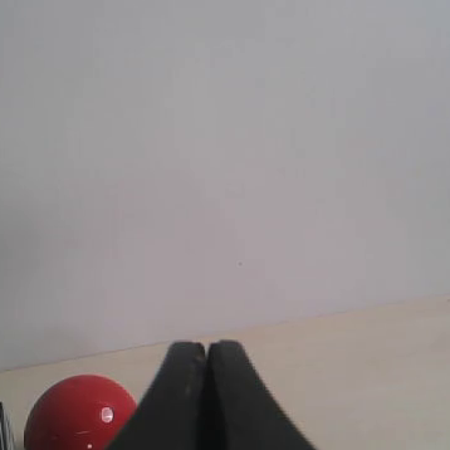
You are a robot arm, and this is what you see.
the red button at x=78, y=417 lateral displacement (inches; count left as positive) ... 3.6
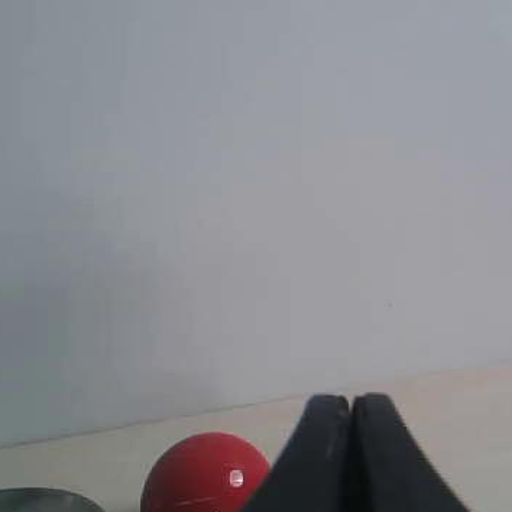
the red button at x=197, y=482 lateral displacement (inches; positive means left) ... 3.7
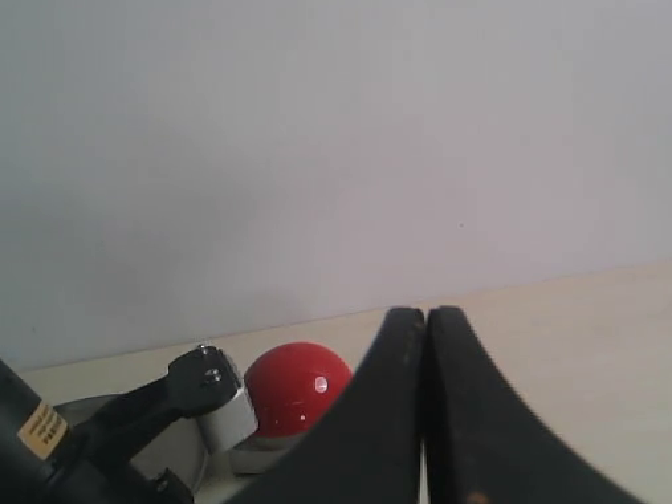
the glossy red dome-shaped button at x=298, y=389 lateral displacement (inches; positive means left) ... 3.3
